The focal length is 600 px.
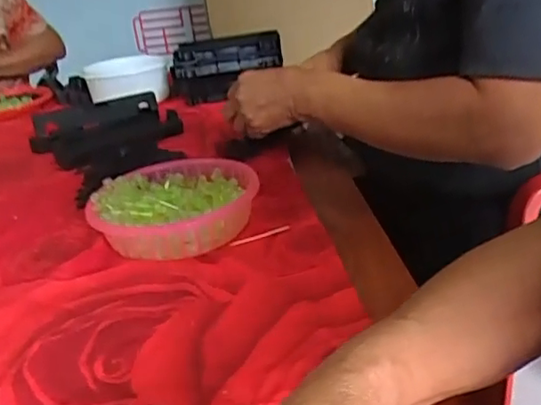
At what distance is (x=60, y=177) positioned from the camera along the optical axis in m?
0.831

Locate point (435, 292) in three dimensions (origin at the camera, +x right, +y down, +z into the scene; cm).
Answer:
(8.9, 4.9, 32.3)

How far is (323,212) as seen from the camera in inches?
25.23

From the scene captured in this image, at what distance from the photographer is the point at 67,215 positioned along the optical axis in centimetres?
70.0

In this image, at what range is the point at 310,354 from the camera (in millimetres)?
427

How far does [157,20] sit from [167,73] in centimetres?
115.4

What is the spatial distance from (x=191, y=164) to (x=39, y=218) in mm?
185

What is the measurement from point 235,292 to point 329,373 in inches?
10.47

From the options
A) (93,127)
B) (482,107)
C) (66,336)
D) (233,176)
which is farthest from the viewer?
(93,127)

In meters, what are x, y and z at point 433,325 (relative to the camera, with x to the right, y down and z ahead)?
(0.080, 0.060, 0.291)

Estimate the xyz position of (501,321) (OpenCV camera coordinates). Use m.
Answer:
(0.127, 0.066, 0.326)

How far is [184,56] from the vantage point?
42.26 inches

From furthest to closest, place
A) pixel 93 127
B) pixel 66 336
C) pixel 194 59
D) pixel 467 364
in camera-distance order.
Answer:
1. pixel 194 59
2. pixel 93 127
3. pixel 66 336
4. pixel 467 364

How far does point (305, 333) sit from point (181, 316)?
0.104m

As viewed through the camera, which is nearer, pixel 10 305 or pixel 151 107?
pixel 10 305

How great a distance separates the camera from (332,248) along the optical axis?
562mm

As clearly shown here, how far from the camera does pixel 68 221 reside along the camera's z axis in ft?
2.250

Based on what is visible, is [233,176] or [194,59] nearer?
[233,176]

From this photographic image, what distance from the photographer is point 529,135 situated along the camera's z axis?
0.570m

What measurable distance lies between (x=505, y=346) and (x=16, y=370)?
0.346 metres

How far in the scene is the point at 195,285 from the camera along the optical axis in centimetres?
52.2

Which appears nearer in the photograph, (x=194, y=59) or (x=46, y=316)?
(x=46, y=316)

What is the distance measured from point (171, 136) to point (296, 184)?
30.2 centimetres
